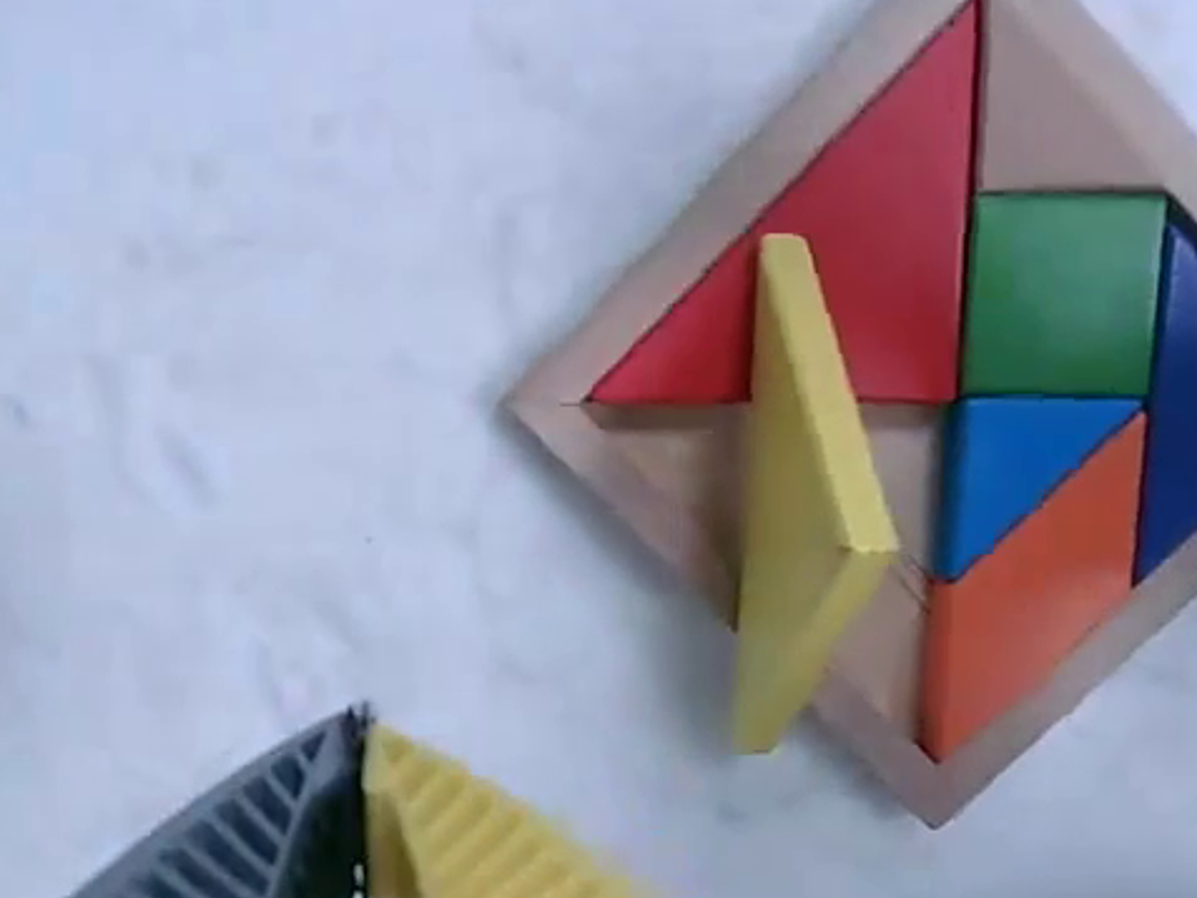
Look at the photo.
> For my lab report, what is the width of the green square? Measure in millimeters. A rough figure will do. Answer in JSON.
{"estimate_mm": 34}
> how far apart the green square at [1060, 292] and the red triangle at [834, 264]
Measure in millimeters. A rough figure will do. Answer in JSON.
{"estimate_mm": 40}
